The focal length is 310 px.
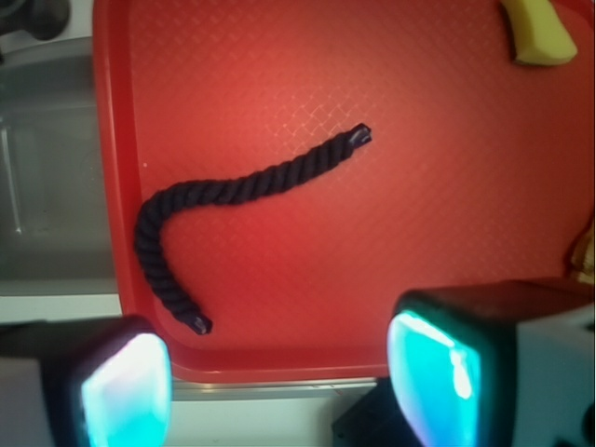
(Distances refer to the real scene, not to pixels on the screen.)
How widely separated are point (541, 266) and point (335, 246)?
16.0 centimetres

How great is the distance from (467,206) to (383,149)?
72mm

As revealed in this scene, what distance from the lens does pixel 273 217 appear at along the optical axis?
0.659 feet

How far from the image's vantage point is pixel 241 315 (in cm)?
21.3

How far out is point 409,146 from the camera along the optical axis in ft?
0.641

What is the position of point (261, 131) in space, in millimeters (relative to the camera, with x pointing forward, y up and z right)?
(191, 60, -14)

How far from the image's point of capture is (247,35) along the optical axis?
179mm

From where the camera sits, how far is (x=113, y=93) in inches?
6.70

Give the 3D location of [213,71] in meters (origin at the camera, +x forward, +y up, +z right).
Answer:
(0.182, 0.095, -0.042)

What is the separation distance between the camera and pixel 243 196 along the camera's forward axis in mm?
191

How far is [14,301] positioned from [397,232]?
0.285 m

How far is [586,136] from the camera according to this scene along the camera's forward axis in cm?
19.8

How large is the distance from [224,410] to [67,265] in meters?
0.158

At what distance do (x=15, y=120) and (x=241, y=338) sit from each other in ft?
0.704

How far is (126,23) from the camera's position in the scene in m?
0.172

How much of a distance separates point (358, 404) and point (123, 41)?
0.963ft

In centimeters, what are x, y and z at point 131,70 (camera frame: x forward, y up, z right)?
(18.0, 9.6, -9.2)

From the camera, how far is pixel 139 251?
0.188 m
